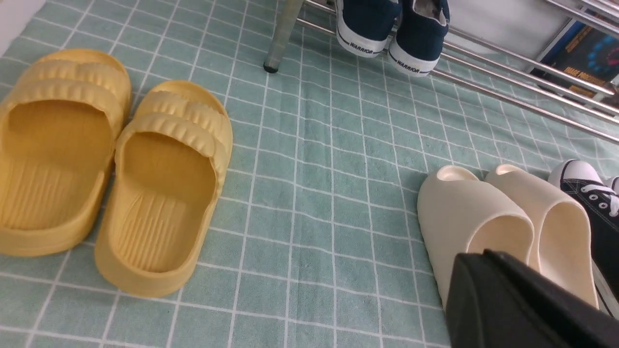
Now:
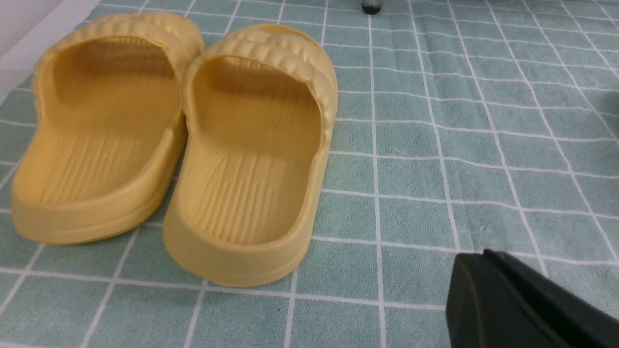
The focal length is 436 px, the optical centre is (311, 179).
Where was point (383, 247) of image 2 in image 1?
[242, 274]
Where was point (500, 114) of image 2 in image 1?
[340, 181]
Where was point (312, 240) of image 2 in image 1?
[196, 265]
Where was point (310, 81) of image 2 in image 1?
[212, 157]
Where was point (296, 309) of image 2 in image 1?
[179, 312]
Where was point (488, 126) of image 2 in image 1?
[330, 189]
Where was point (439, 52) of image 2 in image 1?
[312, 120]
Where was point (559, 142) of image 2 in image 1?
[371, 207]
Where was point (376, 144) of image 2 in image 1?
[253, 194]
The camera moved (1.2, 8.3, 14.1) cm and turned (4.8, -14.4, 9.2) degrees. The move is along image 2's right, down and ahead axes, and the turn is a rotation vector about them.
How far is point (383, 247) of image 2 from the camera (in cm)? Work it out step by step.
Match in image 1: (242, 274)
Lens distortion: small
With the camera's turn undone = (242, 274) rotated by (-4.8, 14.4, -9.2) degrees = (371, 314)
Disparity in y = 314 - 247 = 67 px
Pixels from centre = 314 - 179 = 135 px
Depth = (focal length × move down - pixels from centre × move ahead) / disparity = (436 × 8.3 - 135 × 14.1) / 67 = (3618.8 - 1903.5) / 67 = 1715.3 / 67 = 25.6 cm
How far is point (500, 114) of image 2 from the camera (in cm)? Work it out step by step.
Match in image 1: (340, 181)
Lens distortion: small
With the camera's turn undone = (340, 181) rotated by (-4.8, 14.4, -9.2) degrees = (457, 205)
Disparity in y = 205 - 114 = 91 px
Pixels from centre = 205 - 179 = 26 px
Depth = (focal length × move down - pixels from centre × move ahead) / disparity = (436 × 8.3 - 26 × 14.1) / 91 = (3618.8 - 366.6) / 91 = 3252.2 / 91 = 35.7 cm
